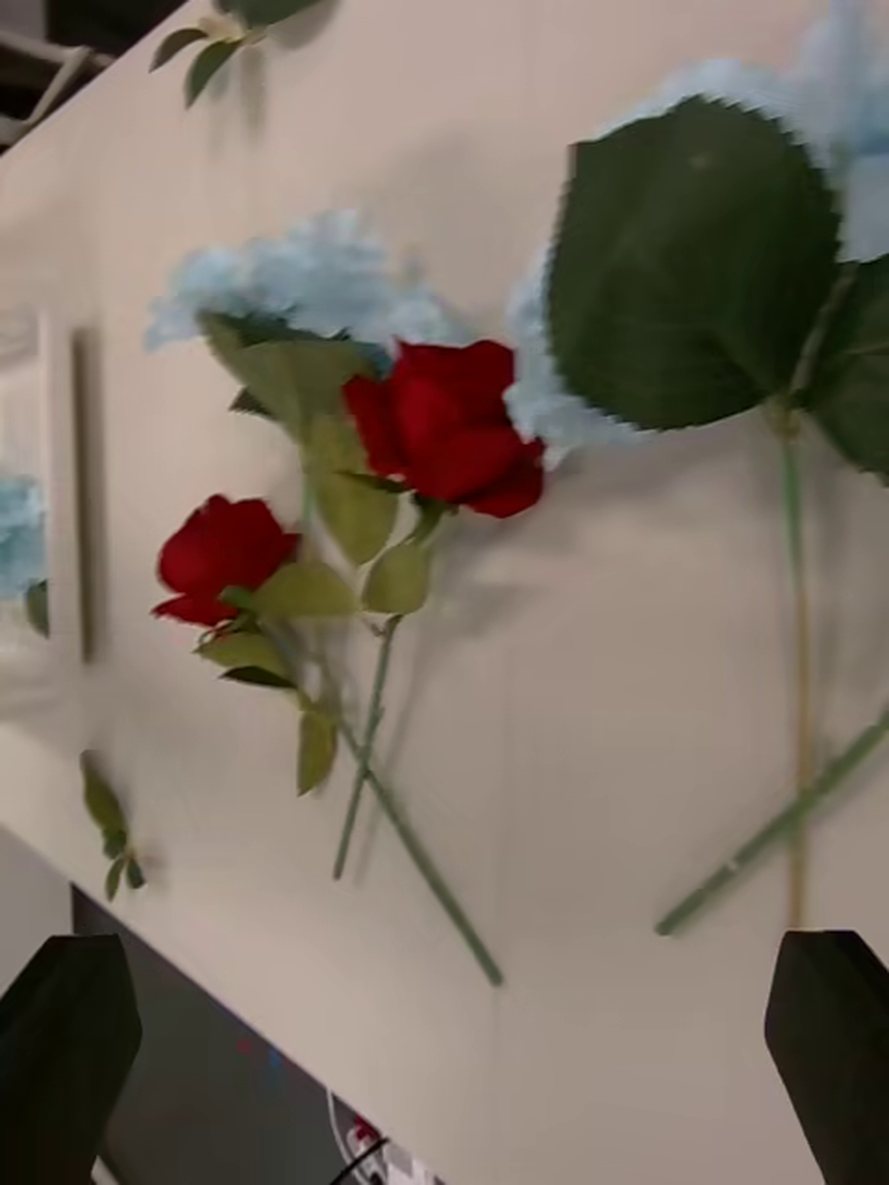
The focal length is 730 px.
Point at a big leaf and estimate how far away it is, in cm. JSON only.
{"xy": [695, 261], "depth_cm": 20.7}
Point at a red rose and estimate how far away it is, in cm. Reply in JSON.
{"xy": [439, 421], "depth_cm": 28.7}
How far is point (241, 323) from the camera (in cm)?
33.0
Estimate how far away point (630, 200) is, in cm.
21.2
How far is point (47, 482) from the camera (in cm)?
60.4
